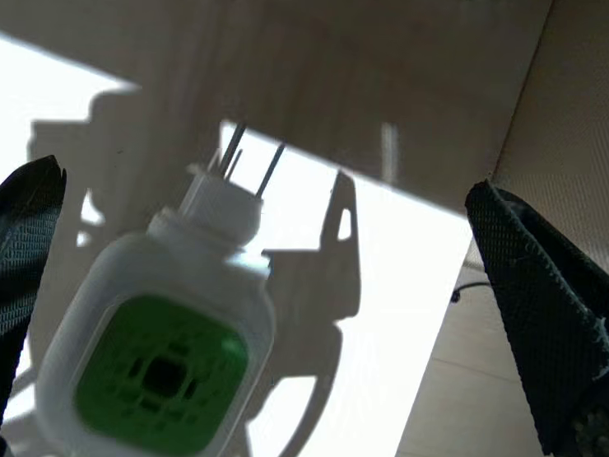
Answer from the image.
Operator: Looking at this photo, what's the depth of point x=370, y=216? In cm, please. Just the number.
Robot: 22.9
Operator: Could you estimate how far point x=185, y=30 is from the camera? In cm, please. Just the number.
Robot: 19.7
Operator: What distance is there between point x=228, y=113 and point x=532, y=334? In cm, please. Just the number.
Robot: 14.0
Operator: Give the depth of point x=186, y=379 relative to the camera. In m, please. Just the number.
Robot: 0.125
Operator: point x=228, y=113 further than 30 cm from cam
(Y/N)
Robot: N
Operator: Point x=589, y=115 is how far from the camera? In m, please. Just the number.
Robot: 0.212
